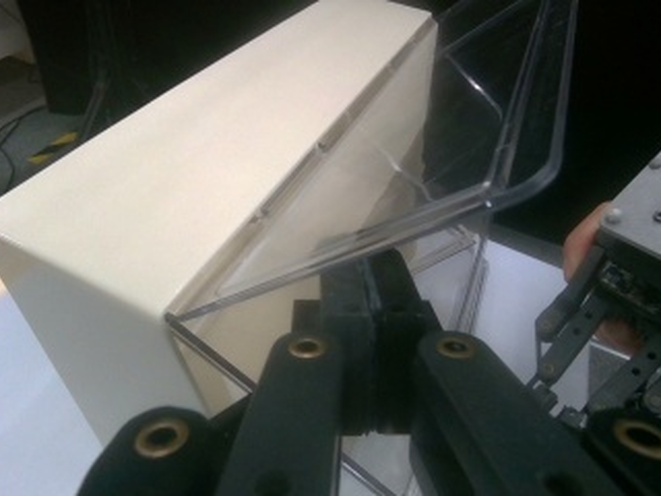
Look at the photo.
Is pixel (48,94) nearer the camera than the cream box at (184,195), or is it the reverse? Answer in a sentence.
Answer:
Between pixel (48,94) and the cream box at (184,195), the one that comes first in depth is the cream box at (184,195).
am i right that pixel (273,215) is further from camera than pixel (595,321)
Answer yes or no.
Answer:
No
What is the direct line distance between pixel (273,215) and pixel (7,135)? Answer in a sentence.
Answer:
The segment joining pixel (273,215) and pixel (7,135) has a length of 1.867 m.
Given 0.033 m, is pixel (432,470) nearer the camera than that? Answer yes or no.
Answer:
No
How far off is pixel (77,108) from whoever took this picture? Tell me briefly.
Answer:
The distance from the camera to pixel (77,108) is 1.590 m.
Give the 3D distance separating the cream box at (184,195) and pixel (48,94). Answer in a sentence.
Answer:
From the cream box at (184,195) to pixel (48,94) it is 1.812 m.
